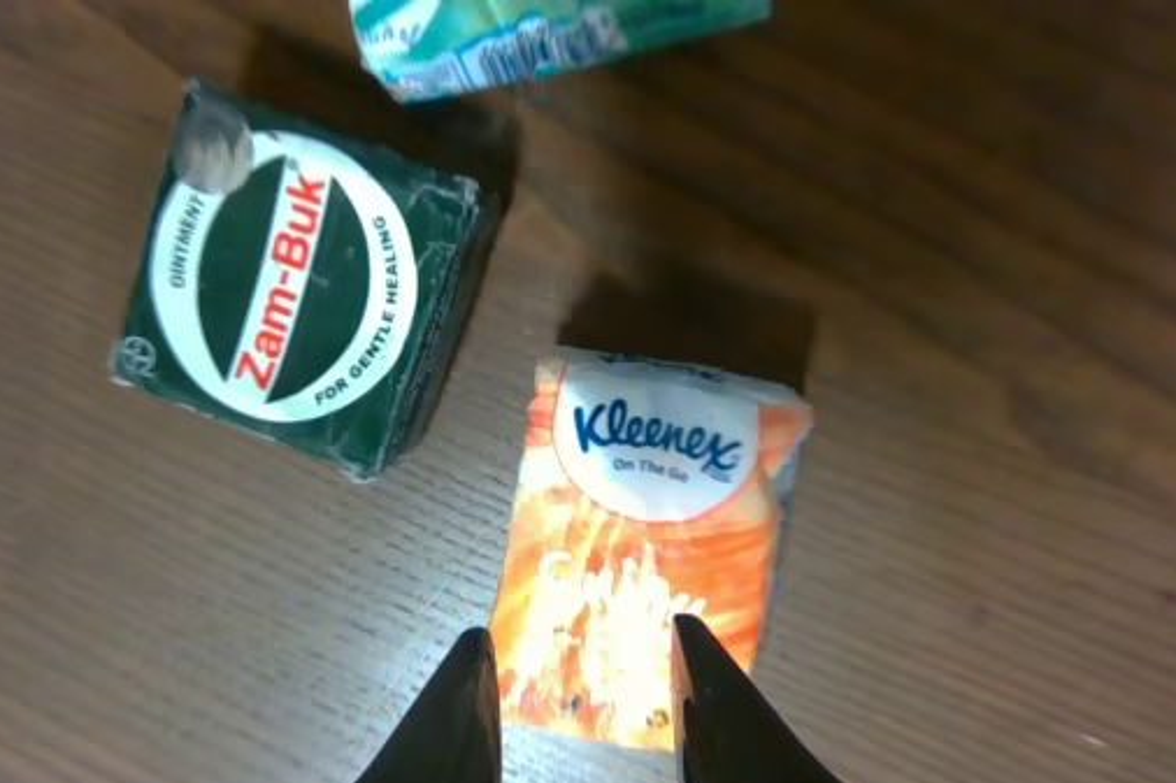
If this image were projected onto a thin translucent screen, which side of the teal packet at pixel 445,47 would the orange tissue pack seem to be on, left or right, to someone standing behind the screen?
left

Suppose the robot spins its wrist half a turn around the camera's viewing axis. Would the teal packet at pixel 445,47 then appear left or right of the orange tissue pack?
right

Which of the teal packet at pixel 445,47 or the orange tissue pack survives longer if the picture is cropped upward from its bottom?
the teal packet

